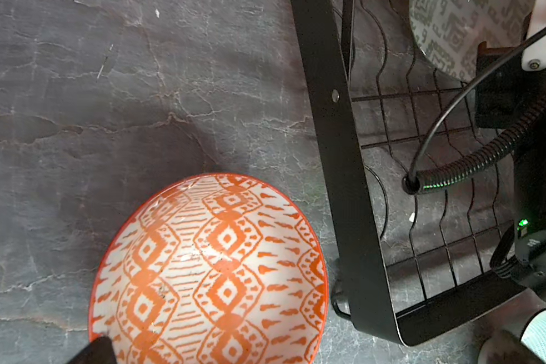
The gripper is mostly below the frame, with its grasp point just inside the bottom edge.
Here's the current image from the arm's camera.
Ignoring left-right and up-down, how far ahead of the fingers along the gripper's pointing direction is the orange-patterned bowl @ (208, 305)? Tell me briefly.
Approximately 99 millimeters.
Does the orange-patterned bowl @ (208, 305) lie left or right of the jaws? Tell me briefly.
Confirmed: left.
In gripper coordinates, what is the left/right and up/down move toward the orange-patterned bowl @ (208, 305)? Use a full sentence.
It's 54 millimeters left and 96 millimeters down in the gripper's frame.
